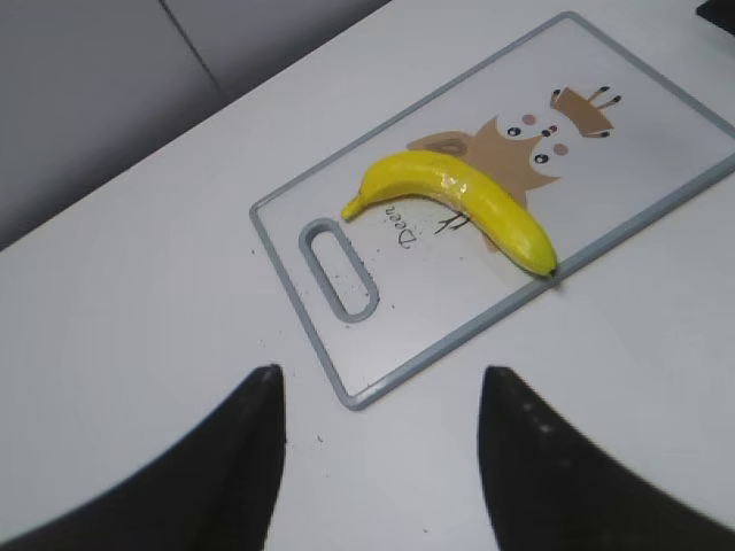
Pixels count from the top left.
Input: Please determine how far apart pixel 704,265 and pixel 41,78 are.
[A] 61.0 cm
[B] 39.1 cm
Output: A
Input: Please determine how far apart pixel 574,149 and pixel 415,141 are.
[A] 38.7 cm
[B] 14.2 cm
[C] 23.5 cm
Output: B
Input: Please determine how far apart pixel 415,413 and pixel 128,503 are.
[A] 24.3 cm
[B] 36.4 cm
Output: B
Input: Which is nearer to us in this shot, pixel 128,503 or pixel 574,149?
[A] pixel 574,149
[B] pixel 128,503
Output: B
